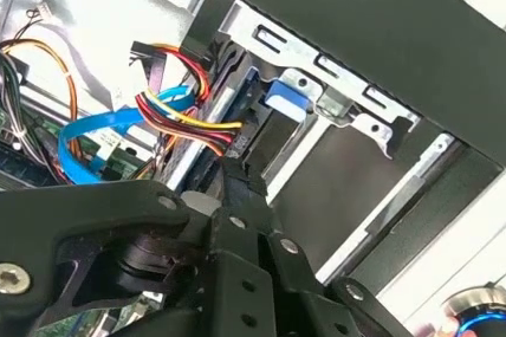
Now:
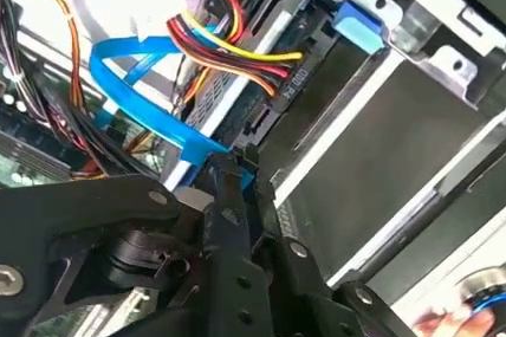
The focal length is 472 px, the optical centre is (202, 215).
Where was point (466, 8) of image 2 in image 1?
[368, 88]
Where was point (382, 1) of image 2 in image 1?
[304, 81]
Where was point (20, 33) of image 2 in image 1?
[26, 89]
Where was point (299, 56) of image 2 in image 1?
[240, 125]
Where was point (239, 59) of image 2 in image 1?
[193, 128]
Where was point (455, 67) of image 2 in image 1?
[373, 130]
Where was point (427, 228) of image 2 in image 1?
[361, 264]
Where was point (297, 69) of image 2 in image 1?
[238, 136]
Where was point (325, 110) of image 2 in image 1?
[270, 165]
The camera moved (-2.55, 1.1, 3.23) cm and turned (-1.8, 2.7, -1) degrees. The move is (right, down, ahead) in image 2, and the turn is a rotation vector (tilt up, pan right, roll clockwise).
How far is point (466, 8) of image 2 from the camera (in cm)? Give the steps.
In image 1: (368, 88)
Lens distortion: small
Corrected for the turn = (368, 88) rotated by (1.8, -2.7, 1) degrees = (347, 77)
Disparity in x = 347 − 466 = -119 px
Pixels from centre = 347 − 202 = 145 px
Depth = (focal length × move right − pixels from centre × move ahead) ÷ disparity = (472 × (-2.55) − 145 × 3.23) ÷ (-119) = (-1203.6 − 468.35) ÷ (-119) = -1671.95 ÷ (-119) = 14.1 cm
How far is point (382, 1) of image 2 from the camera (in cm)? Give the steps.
In image 1: (304, 81)
Lens distortion: small
Corrected for the turn = (304, 81) rotated by (1.8, -2.7, 1) degrees = (284, 68)
Disparity in x = 284 − 382 = -98 px
Pixels from centre = 284 − 202 = 82 px
Depth = (focal length × move right − pixels from centre × move ahead) ÷ disparity = (472 × (-2.55) − 82 × 3.23) ÷ (-98) = (-1203.6 − 264.86) ÷ (-98) = -1468.46 ÷ (-98) = 15.0 cm
